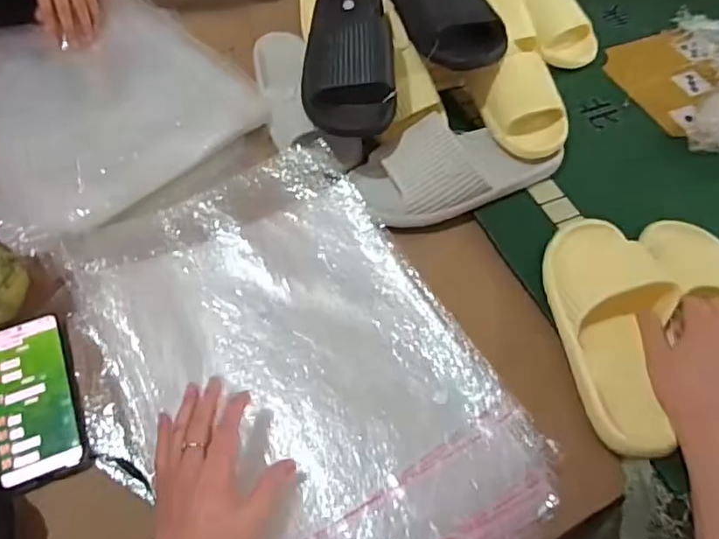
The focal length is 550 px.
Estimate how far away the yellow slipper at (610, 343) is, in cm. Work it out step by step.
Edges: (585, 219), (666, 455)
Actual span across the view ~ 25.1 cm
Span in the image = sqrt((666 - 585)**2 + (455 - 219)**2) = 250 px
Distance from the camera = focal length * actual span / span in the image = 550 * 25.1 / 250 = 55.2 cm
